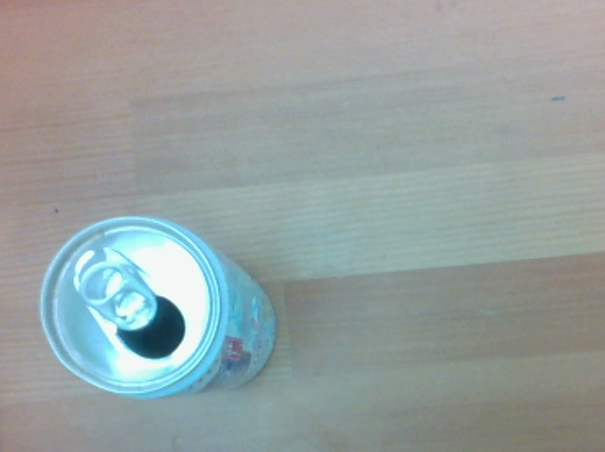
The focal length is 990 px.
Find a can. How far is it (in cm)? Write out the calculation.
Position in the image: (153, 315)
Opposite edges: (158, 220), (158, 395)
Size in pixels = 395 − 220 = 175 px
True size ≈ 5.3 cm
Depth = focal length × true size ÷ size in pixels = 990 × 5.3 ÷ 175 = 30.0 cm
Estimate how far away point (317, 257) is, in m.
0.44
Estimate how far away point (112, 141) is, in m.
0.44
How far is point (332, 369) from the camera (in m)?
0.44
